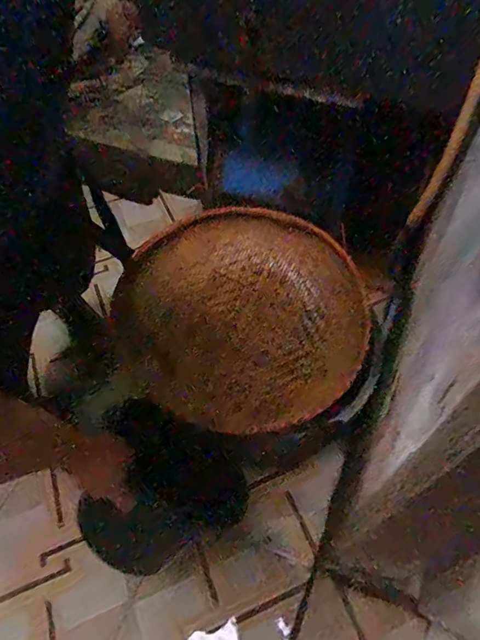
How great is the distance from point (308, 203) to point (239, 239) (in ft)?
0.635

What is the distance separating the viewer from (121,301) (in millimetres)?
1064

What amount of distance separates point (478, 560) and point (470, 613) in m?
0.095

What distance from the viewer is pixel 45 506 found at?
42.39 inches

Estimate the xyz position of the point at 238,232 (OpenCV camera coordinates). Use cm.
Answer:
(-0.5, -22.4, 112.8)

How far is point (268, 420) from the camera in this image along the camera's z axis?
1.008m

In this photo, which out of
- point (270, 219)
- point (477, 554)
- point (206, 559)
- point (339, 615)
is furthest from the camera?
point (270, 219)

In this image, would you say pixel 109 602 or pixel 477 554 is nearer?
pixel 477 554

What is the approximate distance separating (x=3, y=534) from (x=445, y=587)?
0.950 meters

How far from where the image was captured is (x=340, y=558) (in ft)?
3.030

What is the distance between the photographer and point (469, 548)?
0.763m

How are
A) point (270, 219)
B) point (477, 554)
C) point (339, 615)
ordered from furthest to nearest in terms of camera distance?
point (270, 219) > point (339, 615) > point (477, 554)

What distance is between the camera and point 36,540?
1034 millimetres

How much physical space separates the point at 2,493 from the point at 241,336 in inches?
27.30

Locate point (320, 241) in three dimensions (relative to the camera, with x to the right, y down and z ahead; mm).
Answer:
(190, -186, 1042)

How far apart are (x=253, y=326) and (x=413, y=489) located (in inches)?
19.31

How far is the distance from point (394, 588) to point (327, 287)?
62.8cm

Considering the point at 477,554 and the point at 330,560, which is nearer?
the point at 477,554

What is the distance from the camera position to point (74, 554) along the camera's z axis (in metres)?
1.025

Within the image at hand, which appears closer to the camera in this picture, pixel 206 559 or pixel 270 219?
pixel 206 559

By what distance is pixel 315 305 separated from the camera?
1.039 m

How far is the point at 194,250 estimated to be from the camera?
44.35 inches

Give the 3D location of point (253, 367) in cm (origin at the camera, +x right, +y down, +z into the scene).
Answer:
(3.2, 11.4, 104.8)
